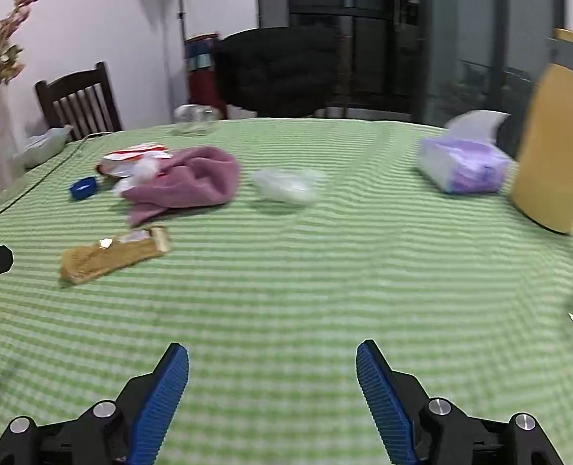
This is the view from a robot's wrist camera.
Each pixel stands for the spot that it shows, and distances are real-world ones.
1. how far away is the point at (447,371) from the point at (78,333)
around 306 mm
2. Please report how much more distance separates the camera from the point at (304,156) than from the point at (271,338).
around 293 mm
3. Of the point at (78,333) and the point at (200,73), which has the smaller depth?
the point at (78,333)
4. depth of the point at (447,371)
around 193 mm
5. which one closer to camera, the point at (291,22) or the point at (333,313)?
the point at (333,313)
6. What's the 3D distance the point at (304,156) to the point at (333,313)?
around 336 mm
